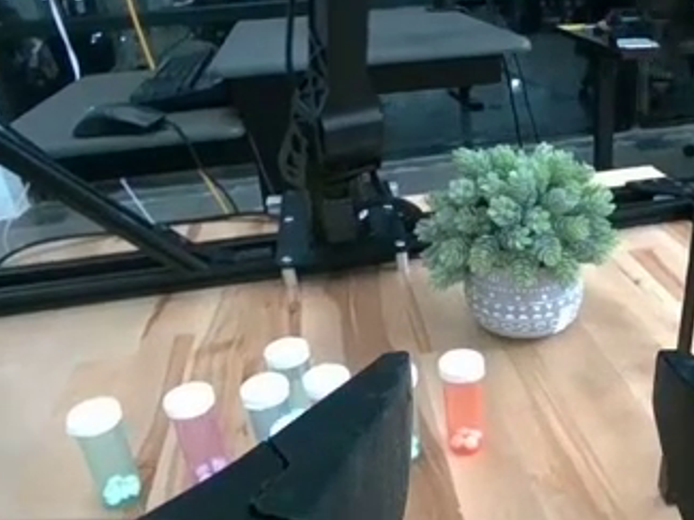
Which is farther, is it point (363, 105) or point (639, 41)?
point (639, 41)

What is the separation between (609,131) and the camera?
252.9 cm

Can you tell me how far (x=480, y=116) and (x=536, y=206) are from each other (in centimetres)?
340.3

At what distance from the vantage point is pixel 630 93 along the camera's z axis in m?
3.45

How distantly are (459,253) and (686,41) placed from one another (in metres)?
2.02

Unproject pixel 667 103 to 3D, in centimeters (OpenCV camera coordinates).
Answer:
(168.2, -82.9, 342.6)

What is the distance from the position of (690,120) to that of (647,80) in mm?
327

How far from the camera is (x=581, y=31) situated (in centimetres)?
250.3

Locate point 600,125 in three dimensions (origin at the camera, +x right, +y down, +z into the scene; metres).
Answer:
(0.965, -0.516, 2.524)

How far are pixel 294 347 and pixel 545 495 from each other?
0.578 feet

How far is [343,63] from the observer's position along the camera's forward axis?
58.9 cm

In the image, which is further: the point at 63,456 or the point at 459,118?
the point at 459,118

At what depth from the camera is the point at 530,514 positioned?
1.203ft

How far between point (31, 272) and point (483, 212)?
0.46 metres

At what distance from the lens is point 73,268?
2.369 feet

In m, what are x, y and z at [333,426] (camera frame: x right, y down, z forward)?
(-0.001, 0.019, 0.080)

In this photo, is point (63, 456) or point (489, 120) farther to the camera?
point (489, 120)

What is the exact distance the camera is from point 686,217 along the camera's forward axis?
2.249 feet

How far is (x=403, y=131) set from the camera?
3.78 m

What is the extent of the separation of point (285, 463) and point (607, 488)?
354 millimetres

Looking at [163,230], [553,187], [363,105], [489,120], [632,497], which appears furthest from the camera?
[489,120]

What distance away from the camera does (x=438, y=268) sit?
1.690ft

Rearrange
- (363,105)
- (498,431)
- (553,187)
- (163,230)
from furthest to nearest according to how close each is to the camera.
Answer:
(163,230)
(363,105)
(553,187)
(498,431)
